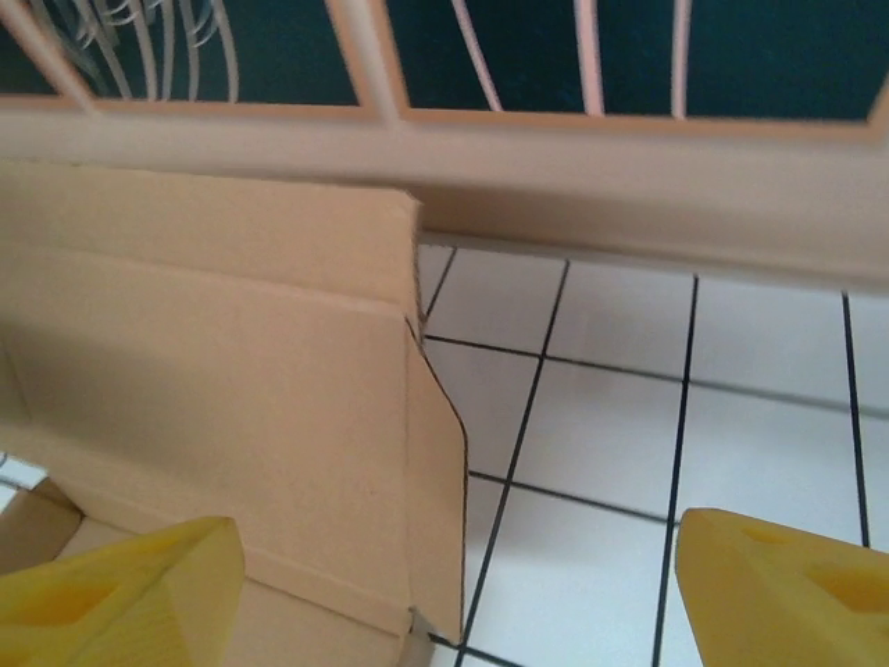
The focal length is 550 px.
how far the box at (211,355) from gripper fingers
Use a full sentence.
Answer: The Euclidean distance from the gripper fingertips to the box at (211,355) is 19.9 centimetres.
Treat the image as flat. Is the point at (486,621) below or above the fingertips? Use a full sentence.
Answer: In the image, the point at (486,621) is below the fingertips.
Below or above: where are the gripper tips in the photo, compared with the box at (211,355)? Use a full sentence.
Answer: In the photo, the gripper tips are below the box at (211,355).
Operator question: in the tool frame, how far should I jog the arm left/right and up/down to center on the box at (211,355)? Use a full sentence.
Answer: To line the gripper up with the box at (211,355) in its own frame, it should move 11.1 centimetres left and 4.8 centimetres down.
